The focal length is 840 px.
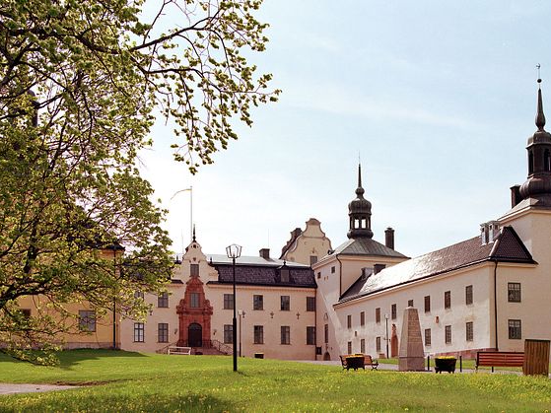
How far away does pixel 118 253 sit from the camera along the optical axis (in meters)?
20.7

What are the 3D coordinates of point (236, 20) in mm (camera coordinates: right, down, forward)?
(-632, -2990, 13524)

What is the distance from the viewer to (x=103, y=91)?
54.0ft

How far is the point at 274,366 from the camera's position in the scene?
33.8 meters

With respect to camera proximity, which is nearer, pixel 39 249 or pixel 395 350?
pixel 39 249

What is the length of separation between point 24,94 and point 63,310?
5.56 m

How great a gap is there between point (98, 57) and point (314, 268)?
6471cm

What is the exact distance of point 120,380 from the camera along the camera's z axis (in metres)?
27.5

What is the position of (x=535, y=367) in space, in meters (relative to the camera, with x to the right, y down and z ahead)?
(7.74, 4.78, 24.95)

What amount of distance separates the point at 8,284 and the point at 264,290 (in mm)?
56933

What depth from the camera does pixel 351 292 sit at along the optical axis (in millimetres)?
69178

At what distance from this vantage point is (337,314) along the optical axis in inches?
2771

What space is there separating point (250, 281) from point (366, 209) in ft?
39.9

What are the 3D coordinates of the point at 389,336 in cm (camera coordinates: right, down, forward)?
(795, 905, 5847)

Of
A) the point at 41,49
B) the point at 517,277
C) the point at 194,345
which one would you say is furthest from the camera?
the point at 194,345

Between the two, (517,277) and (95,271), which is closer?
(95,271)

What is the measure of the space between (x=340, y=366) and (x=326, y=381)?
16.6 m

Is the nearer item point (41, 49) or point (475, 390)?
point (41, 49)

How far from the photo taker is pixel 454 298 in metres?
50.7

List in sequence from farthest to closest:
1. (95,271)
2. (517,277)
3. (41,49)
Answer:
(517,277), (95,271), (41,49)

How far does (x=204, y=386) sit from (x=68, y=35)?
38.0ft

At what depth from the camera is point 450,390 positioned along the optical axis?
19763 millimetres

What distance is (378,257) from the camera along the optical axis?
71.8 meters
